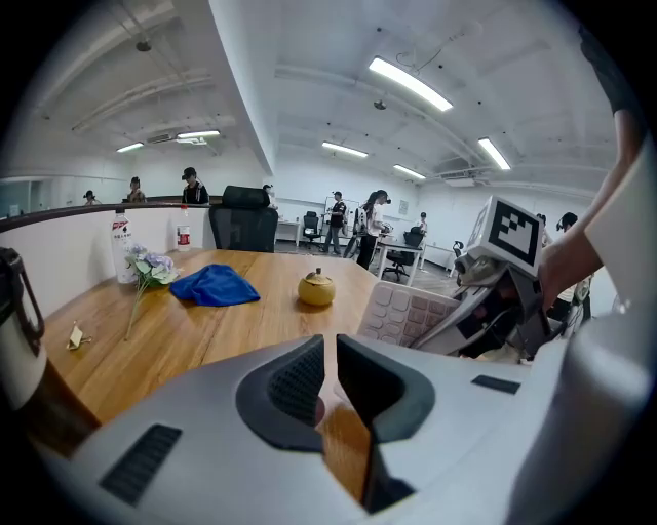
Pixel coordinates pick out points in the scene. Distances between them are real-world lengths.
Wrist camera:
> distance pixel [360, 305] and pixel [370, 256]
about 197 cm
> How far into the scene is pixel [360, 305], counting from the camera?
about 41 cm
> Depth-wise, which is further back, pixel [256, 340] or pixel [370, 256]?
pixel [370, 256]
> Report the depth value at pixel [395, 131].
about 290 cm
